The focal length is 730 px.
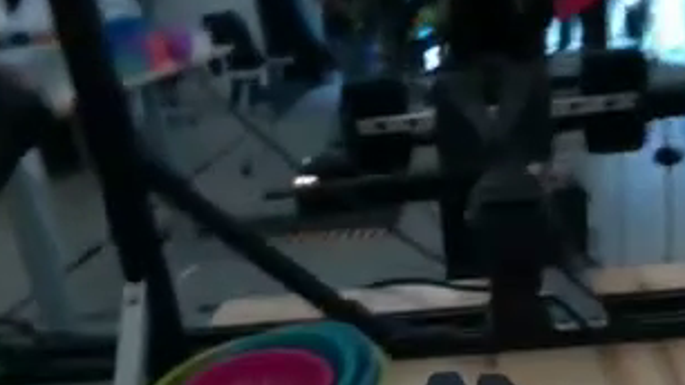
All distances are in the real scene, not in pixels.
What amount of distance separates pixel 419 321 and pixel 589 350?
0.18 meters

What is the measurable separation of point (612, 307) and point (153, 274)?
0.46 metres

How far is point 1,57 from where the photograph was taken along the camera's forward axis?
2.17m

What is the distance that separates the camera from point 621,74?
428 millimetres

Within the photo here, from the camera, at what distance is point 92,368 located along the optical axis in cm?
76.9

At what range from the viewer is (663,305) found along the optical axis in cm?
70.9

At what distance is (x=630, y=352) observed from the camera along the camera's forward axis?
65.4 centimetres

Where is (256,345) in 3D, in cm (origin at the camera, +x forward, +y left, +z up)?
(60.8, 7.1, -12.9)

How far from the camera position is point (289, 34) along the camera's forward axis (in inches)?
184.22

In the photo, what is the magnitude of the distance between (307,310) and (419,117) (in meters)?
0.39

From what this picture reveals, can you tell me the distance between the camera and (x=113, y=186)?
69.8cm

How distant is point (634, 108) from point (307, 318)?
0.44m

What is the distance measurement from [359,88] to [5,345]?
1.877 ft

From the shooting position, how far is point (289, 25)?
467.3 centimetres

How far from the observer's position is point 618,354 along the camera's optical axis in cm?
65.3

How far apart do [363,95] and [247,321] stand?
1.294 ft

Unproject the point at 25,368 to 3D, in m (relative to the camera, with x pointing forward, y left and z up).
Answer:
(0.789, 0.338, -0.190)

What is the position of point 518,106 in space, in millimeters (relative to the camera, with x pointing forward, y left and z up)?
(423, -102, 49)
